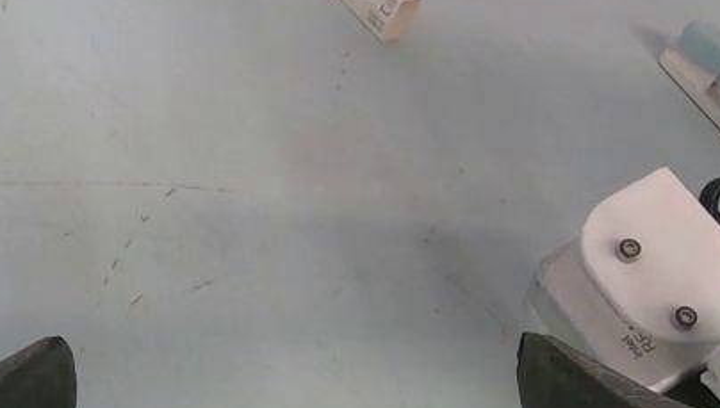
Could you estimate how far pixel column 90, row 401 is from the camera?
Looks like 0.253 meters.
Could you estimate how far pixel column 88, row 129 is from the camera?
Looks like 0.329 meters.
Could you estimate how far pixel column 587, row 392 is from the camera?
Looks like 0.116 meters.
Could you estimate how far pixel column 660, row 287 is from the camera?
Looks like 0.179 meters.
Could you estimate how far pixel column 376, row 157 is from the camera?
Looks like 0.395 meters.
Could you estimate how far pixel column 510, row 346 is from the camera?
Looks like 0.351 meters.
